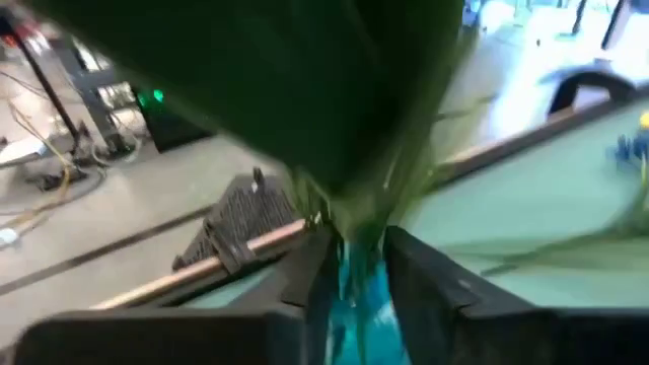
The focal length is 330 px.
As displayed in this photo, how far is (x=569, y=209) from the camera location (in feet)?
1.06

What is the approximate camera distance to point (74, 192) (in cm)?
201.8

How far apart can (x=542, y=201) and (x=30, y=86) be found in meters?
3.14

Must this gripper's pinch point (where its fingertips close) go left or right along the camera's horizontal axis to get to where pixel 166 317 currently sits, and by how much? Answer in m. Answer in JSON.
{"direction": "left", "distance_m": 0.027}

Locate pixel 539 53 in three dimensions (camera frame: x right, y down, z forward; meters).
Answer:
(2.212, -1.381, 3.391)

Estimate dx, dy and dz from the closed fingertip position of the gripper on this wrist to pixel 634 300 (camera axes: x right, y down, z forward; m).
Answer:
(0.217, 0.066, 0.132)

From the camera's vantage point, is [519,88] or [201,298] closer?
[201,298]

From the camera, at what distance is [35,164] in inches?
89.70

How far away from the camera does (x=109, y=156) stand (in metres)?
2.29

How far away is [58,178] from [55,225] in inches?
20.55

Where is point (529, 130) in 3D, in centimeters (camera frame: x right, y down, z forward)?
(26.8, -7.4, 43.3)

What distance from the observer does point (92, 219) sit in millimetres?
1774

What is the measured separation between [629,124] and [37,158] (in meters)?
2.93

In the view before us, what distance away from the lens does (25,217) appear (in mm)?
1844

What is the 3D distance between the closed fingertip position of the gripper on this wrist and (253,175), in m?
0.82

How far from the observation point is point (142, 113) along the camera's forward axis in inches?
85.23

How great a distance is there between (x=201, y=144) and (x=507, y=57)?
312.6 cm

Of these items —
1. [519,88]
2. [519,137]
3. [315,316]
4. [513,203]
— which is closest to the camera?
[315,316]

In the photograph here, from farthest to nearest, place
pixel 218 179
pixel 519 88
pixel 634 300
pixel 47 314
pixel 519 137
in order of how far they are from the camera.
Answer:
pixel 519 88, pixel 218 179, pixel 47 314, pixel 519 137, pixel 634 300

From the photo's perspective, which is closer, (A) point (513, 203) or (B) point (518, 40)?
(A) point (513, 203)

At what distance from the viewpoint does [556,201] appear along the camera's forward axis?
13.21 inches

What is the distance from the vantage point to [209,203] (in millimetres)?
1795

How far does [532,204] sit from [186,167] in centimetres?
212.5

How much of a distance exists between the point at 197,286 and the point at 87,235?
5.944ft

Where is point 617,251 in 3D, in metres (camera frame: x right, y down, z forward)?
(0.248, 0.057, 0.278)

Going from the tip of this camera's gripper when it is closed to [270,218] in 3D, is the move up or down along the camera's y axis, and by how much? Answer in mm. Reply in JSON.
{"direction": "down", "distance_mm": 61}

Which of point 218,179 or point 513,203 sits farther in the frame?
point 218,179
